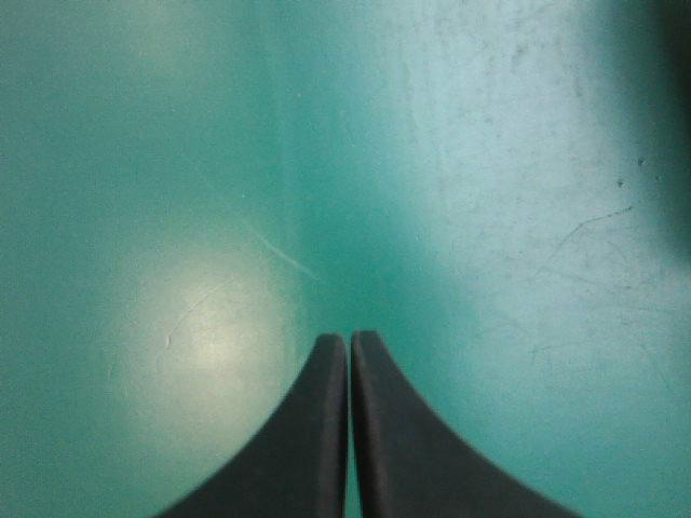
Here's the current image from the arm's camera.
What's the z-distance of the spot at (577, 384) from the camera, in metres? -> 0.266 metres
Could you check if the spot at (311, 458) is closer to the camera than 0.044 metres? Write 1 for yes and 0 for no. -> 0
